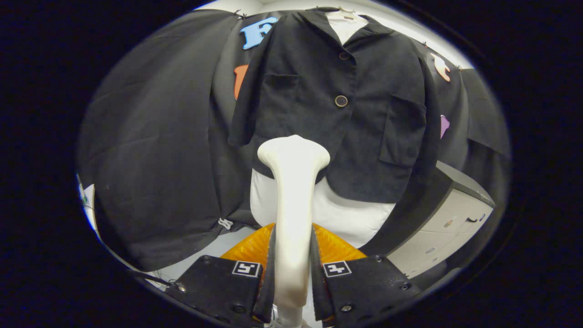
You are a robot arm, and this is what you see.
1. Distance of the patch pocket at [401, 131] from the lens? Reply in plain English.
The patch pocket at [401, 131] sits about 8.9 in away.
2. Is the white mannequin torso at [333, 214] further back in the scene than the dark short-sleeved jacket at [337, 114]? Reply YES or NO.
YES
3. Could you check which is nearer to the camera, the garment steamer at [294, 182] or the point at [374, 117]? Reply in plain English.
The closer one is the garment steamer at [294, 182].
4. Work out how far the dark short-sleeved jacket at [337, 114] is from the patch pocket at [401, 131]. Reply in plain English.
Around 5.4 in.
